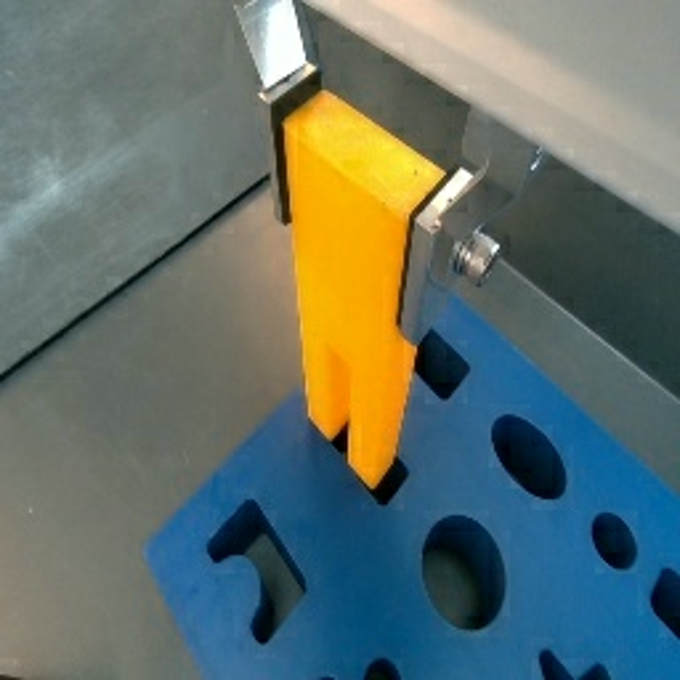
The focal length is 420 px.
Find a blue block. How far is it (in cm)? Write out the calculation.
Position in the image: (569, 543)
Opposite edges: (200, 490), (668, 490)
Size in pixels = 668 - 200 = 468 px
Actual size ~ 25.6 cm
Depth = focal length * actual size / size in pixels = 420 * 25.6 / 468 = 23.0 cm
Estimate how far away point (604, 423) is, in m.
0.297
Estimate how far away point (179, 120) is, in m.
0.387
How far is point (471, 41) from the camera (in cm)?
7.4
